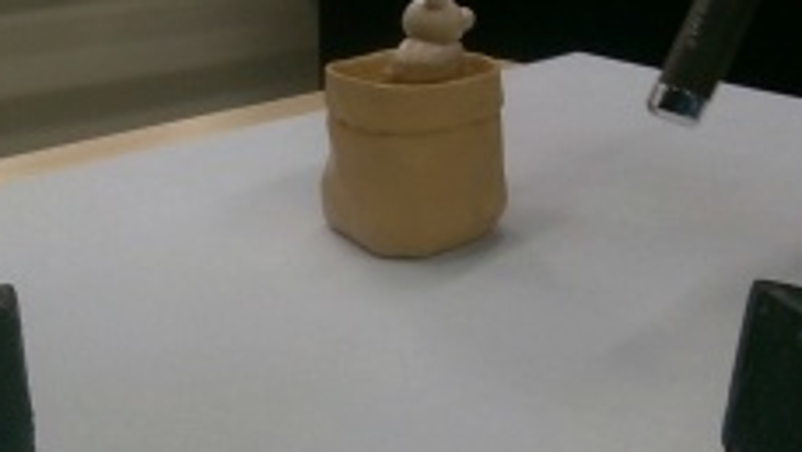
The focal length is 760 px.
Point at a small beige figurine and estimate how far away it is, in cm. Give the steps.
Location: (439, 22)
Edge pixels: (403, 30), (460, 45)
Span in pixels = √((460 - 403)² + (45 - 30)²) = 59 px
Real span ≈ 2.7 cm
Distance from the camera = focal length × real span / span in pixels = 760 × 2.7 / 59 = 34.8 cm
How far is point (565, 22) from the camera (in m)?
1.22
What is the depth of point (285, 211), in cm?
38.0
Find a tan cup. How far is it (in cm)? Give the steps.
Location: (411, 180)
Edge pixels: (330, 155), (502, 155)
Span in pixels = 502 - 330 = 172 px
Real span ≈ 7.5 cm
Distance from the camera = focal length × real span / span in pixels = 760 × 7.5 / 172 = 33.1 cm
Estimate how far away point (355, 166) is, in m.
0.32
